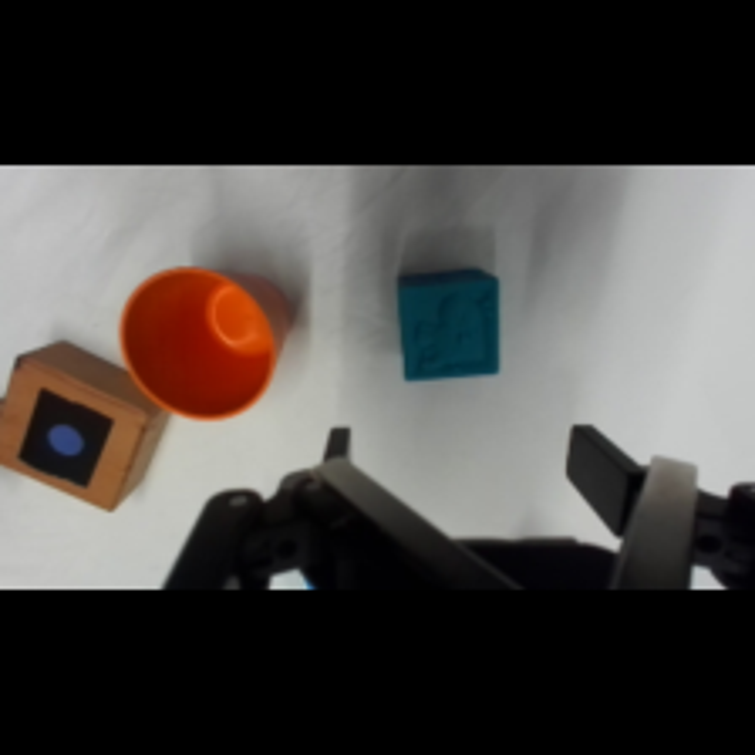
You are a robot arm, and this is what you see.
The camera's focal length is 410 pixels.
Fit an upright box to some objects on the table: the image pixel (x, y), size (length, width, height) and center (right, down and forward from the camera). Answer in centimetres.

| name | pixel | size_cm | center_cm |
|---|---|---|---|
| orange cup | [203, 345] | [7.9, 7.7, 8.2] | [-9.0, -2.5, 24.4] |

